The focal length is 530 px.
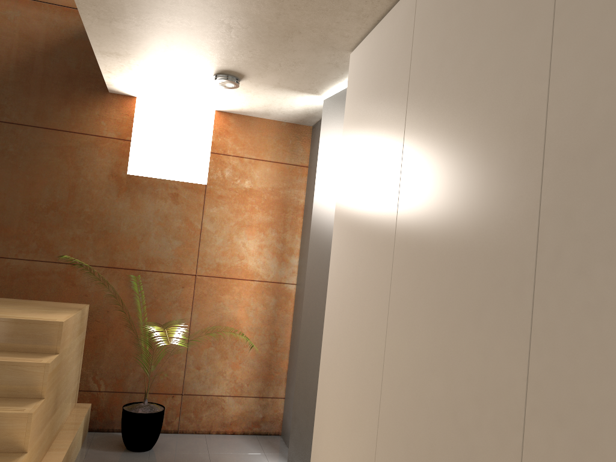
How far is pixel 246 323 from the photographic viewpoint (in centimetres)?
424

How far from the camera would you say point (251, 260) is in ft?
14.0

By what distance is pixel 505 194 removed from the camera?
1358 millimetres

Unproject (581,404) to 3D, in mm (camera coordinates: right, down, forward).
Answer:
(533, 338, 1039)

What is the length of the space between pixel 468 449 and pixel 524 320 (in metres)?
0.40

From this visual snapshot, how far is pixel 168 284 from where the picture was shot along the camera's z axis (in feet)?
13.4

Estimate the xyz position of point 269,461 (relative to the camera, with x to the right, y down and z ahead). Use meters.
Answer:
(-0.26, 1.60, 3.70)

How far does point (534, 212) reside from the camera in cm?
124

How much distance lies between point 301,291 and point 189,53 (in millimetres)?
1949

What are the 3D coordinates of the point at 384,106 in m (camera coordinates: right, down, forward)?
(0.32, -0.52, 2.25)

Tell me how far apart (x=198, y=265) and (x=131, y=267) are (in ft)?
1.64

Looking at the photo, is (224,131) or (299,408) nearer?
(299,408)

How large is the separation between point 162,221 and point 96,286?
0.68 meters

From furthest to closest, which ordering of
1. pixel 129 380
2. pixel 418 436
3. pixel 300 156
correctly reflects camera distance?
pixel 300 156
pixel 129 380
pixel 418 436

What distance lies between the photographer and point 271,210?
14.2 ft

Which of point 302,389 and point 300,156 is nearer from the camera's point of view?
point 302,389

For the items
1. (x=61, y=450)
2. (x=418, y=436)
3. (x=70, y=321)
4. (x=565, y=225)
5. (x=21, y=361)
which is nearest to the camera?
(x=565, y=225)

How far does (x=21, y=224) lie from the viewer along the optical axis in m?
3.86

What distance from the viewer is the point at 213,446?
388 cm

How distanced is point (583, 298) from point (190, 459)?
318 cm

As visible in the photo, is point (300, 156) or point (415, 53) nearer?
point (415, 53)

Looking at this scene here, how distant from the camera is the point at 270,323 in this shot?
4.28 metres

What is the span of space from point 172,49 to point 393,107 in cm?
153
